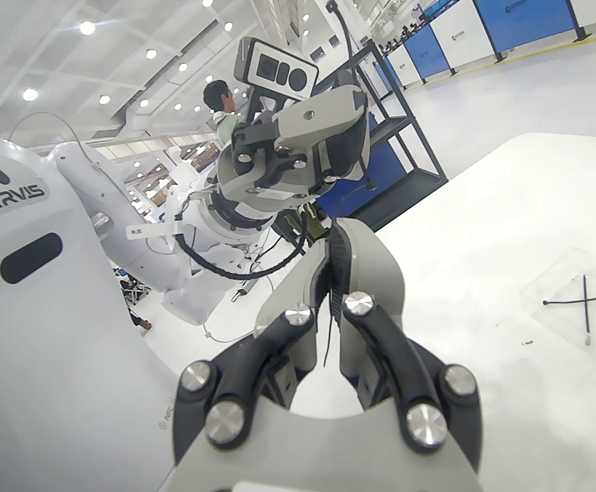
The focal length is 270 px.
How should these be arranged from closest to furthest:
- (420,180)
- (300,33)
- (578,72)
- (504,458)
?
(504,458) → (420,180) → (578,72) → (300,33)

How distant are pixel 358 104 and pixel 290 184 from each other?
7.4 cm

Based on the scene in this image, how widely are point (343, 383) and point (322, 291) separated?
388 mm

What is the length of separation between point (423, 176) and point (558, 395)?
4.575 ft

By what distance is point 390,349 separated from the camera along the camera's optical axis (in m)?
0.07

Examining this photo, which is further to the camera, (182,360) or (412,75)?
(412,75)

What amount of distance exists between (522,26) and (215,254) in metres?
4.28

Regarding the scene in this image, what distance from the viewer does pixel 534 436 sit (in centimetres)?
22.8

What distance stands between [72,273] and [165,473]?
10.00 inches

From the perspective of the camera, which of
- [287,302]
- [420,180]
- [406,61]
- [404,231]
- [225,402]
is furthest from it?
[406,61]

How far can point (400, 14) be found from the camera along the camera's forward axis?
4.85 meters

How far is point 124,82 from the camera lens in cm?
487.8

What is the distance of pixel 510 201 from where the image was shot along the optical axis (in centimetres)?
48.2

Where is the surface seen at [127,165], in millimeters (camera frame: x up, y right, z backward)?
(1759, -3688, -6093)

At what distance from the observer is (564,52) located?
7.437 feet

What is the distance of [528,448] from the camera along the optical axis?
22.5 cm

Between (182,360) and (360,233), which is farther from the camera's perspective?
(182,360)

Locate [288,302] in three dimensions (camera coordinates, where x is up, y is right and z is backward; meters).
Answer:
(-0.019, -0.002, -0.093)

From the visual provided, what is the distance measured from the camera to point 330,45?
5499mm

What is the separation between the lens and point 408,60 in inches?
192.36

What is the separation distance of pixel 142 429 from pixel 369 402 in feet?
1.15

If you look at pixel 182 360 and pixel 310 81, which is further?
pixel 182 360

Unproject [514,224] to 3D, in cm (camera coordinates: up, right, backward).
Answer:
(3.7, 38.1, -43.5)
